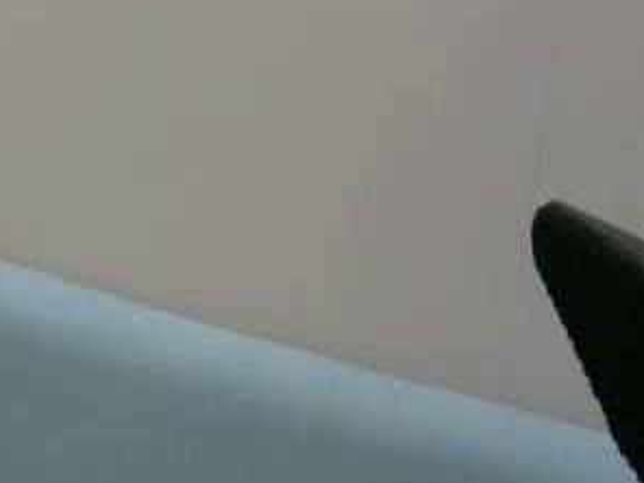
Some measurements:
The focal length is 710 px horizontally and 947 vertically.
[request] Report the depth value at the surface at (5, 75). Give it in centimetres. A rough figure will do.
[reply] about 47 cm
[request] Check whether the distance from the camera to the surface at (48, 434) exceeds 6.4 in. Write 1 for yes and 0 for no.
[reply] 1
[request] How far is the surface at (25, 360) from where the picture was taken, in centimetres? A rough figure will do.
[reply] about 37 cm
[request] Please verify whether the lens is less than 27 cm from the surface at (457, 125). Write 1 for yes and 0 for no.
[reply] 0
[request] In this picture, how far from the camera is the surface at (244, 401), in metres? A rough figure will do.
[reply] about 0.36 m
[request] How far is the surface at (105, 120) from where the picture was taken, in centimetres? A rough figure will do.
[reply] about 46 cm
